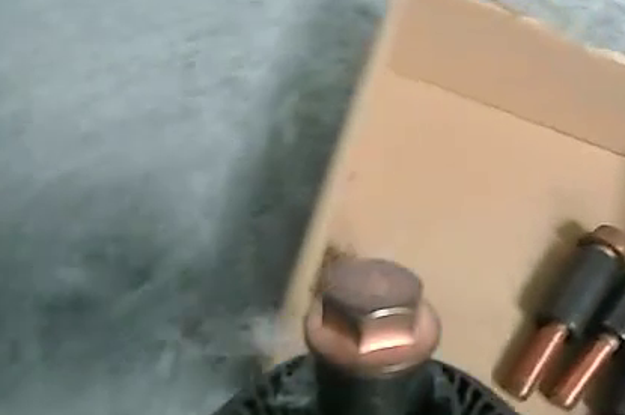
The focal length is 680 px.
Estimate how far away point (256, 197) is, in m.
0.248
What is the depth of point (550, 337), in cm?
24.5
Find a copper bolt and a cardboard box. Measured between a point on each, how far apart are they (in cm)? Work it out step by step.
Copper bolt: pixel (570, 387), depth: about 24.1 cm
Cardboard box: pixel (500, 137), depth: about 28.8 cm
Gap across the image: about 9.8 cm
Depth gap = 28.8 - 24.1 = 4.7 cm
Total distance = sqrt(gap across the image^2 + depth gap^2) = sqrt(9.8^2 + 4.7^2) = 10.9 cm
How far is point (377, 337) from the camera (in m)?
0.094
